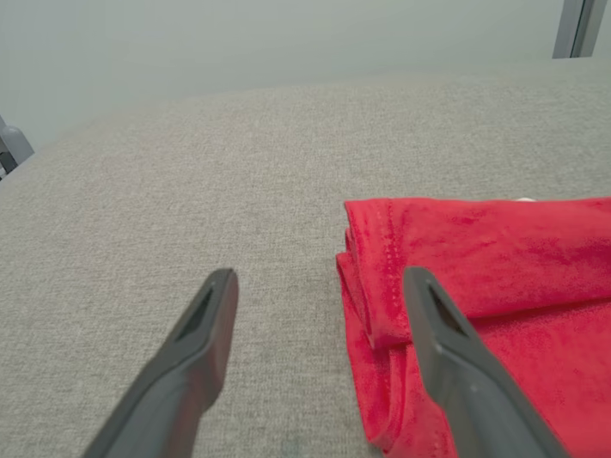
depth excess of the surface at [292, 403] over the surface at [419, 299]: 2.7 inches
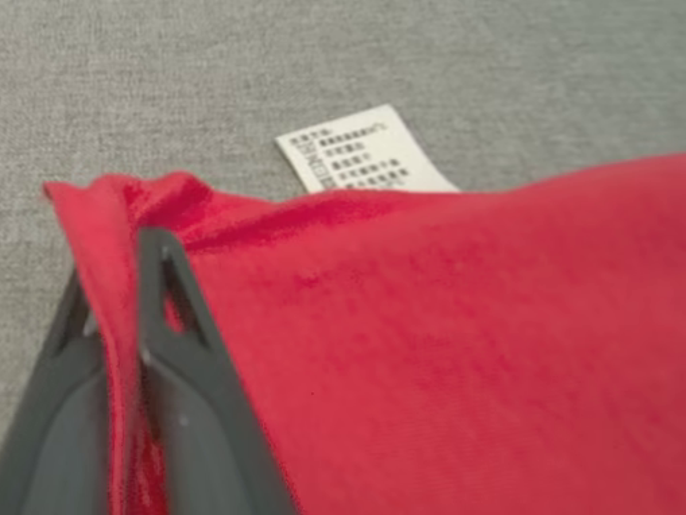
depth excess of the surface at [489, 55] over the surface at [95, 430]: 3.8 inches
